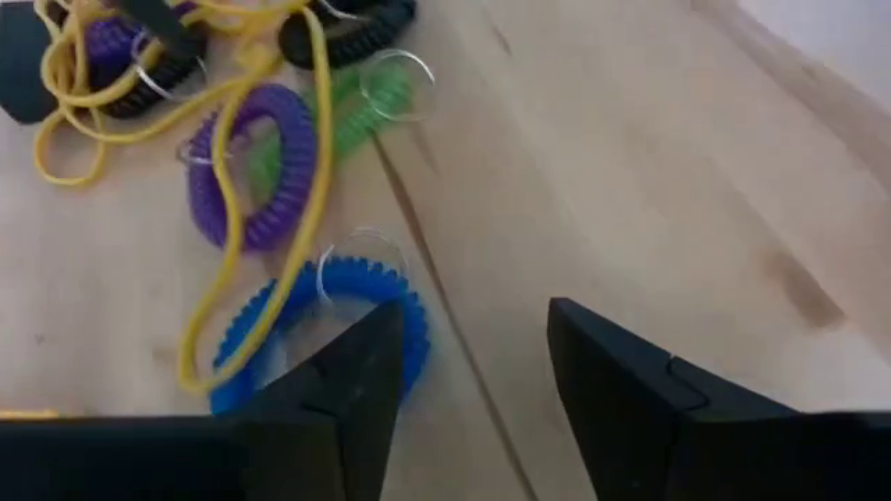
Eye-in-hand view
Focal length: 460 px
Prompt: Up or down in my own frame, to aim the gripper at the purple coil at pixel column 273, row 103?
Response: up

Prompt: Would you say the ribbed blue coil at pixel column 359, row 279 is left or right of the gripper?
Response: left

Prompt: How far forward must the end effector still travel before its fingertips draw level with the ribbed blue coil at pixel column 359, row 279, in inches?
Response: 0.5 in

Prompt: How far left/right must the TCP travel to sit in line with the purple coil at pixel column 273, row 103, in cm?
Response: 6.2 cm to the left

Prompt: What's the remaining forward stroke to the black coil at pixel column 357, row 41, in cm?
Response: 6.6 cm

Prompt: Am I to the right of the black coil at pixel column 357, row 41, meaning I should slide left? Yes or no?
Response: yes

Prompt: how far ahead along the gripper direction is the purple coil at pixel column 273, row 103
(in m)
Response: 0.049 m

